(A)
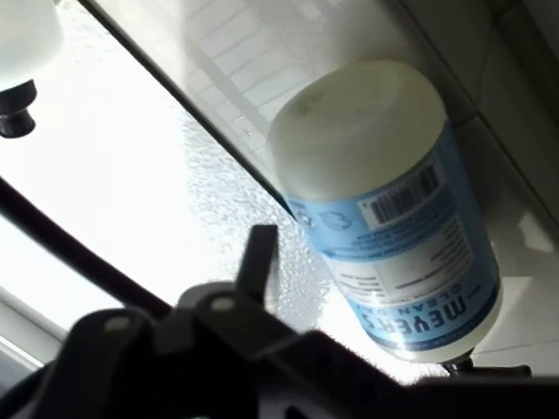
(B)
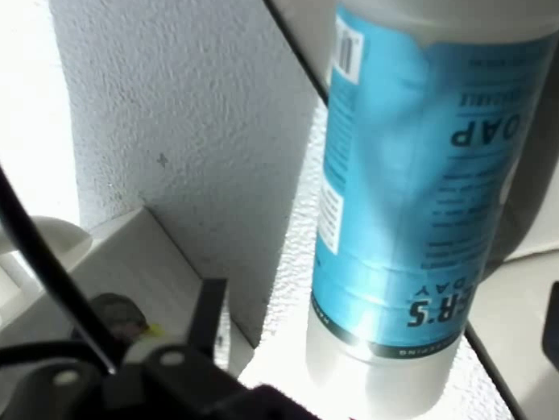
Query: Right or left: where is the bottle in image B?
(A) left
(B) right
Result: (B) right
